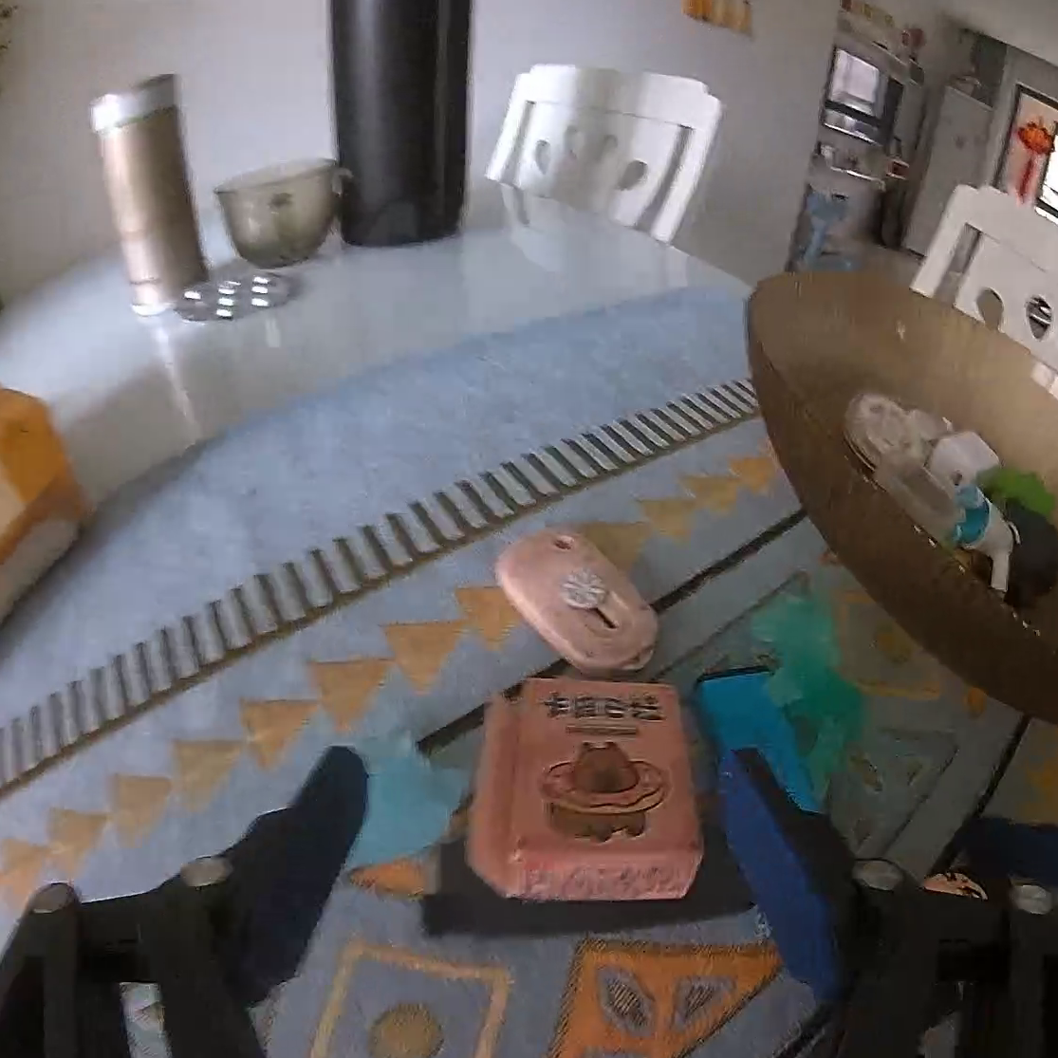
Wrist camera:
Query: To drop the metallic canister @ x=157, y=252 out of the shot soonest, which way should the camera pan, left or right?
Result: Right.
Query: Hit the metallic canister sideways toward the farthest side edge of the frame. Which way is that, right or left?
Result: Right.
